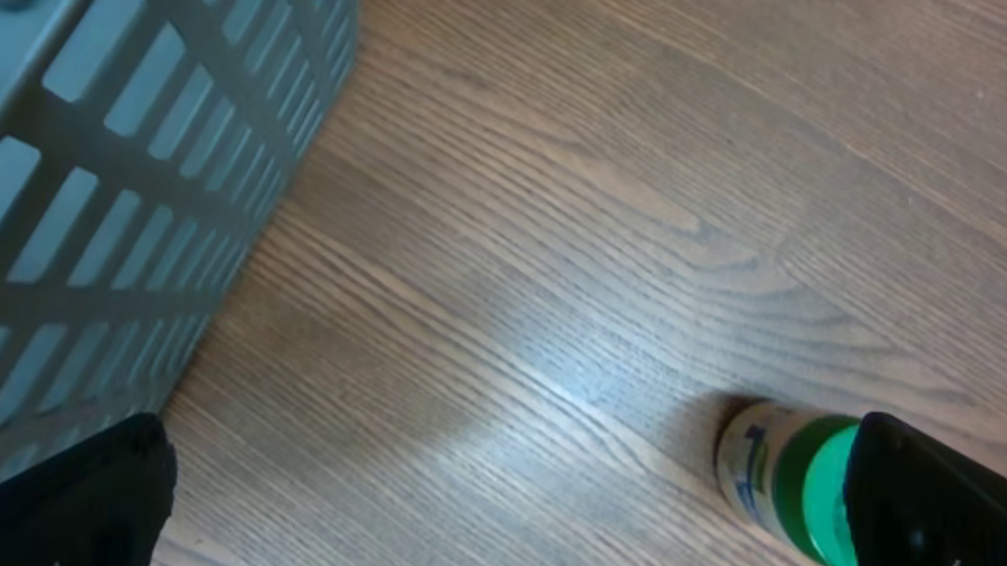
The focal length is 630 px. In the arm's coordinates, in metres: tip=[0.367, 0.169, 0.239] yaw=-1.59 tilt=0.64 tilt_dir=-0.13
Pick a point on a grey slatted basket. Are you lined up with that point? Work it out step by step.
Grey slatted basket: pixel (89, 126)
Where the gripper would land if lowered vertically: (437, 375)
Error right in the picture ≈ -0.071 m
Error up in the picture ≈ 0.055 m
Picture right, in the arm's axes = (cos(yaw), sin(yaw)) = (cos(-1.59), sin(-1.59)) = (-0.019, -1.000)
Picture up, in the arm's axes = (-sin(yaw), cos(yaw)) = (1.000, -0.019)
Move = error right × picture right + error up × picture up = -0.071 × (-0.019, -1.000) + 0.055 × (1.000, -0.019) = (0.056, 0.070) m
Goal = tip + move = (0.367, 0.169) + (0.056, 0.070) = (0.423, 0.239) m
Length of the move = √(0.056² + 0.070²) = 0.090 m
Lined up (within 0.02 m)? 0.090 ≥ 0.02, so no
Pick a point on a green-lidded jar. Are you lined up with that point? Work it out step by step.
Green-lidded jar: pixel (782, 447)
Where the gripper would land if lowered vertically: (437, 375)
Error right in the picture ≈ 0.154 m
Error up in the picture ≈ -0.028 m
Picture right, in the arm's axes = (cos(yaw), sin(yaw)) = (cos(-1.59), sin(-1.59)) = (-0.019, -1.000)
Picture up, in the arm's axes = (-sin(yaw), cos(yaw)) = (1.000, -0.019)
Move = error right × picture right + error up × picture up = 0.154 × (-0.019, -1.000) + (-0.028) × (1.000, -0.019) = (-0.031, -0.153) m
Goal = tip + move = (0.367, 0.169) + (-0.031, -0.153) = (0.336, 0.016) m
Length of the move = √((-0.031)² + (-0.153)²) = 0.156 m
Lined up (within 0.02 m)? 0.156 ≥ 0.02, so no
